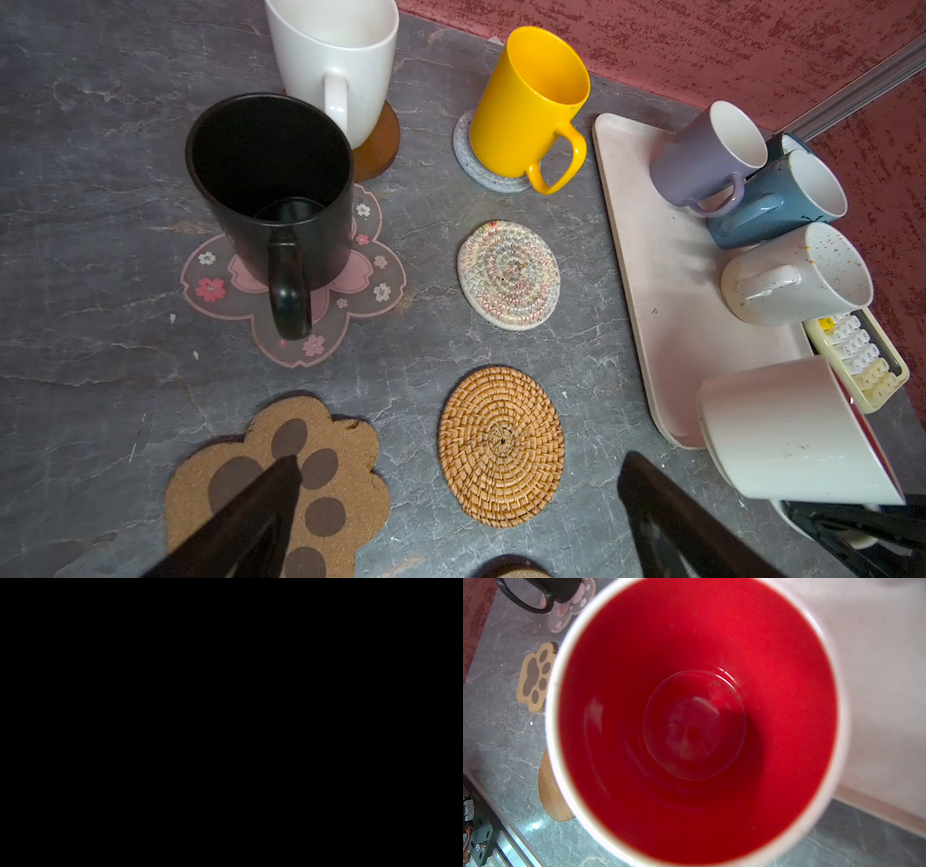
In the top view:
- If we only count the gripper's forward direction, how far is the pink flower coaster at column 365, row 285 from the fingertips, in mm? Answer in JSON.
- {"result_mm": 178}
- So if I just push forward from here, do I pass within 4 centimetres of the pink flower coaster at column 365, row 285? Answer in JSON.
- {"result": false}
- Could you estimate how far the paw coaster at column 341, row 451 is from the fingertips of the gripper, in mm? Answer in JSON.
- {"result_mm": 158}
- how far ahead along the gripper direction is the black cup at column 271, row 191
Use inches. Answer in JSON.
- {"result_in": 7.5}
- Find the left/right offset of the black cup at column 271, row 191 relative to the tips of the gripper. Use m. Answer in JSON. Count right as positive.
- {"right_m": -0.139}
